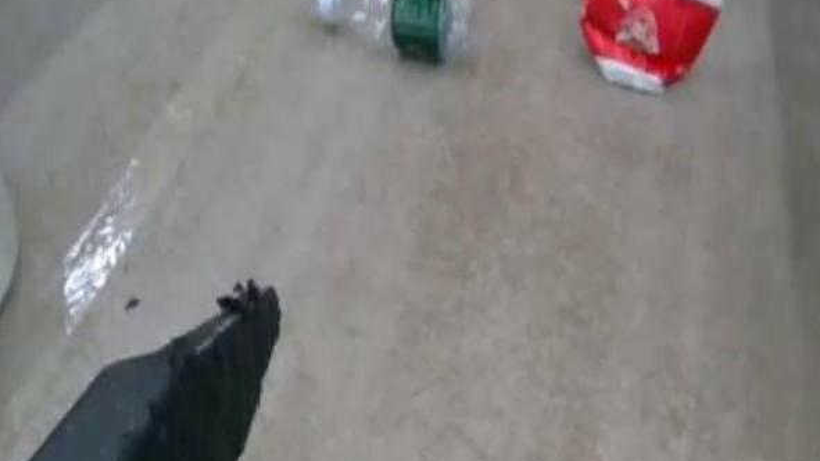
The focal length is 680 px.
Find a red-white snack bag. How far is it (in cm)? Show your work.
Pixel: (650, 22)
Edge pixels: (583, 7), (700, 51)
Apparent size = √((700 - 583)² + (51 - 7)²) = 125 px
Real size ≈ 13.7 cm
Depth = focal length · real size / apparent size = 680 · 13.7 / 125 = 74.5 cm
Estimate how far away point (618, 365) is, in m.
0.57
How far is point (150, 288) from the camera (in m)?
0.56
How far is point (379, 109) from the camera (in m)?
0.71
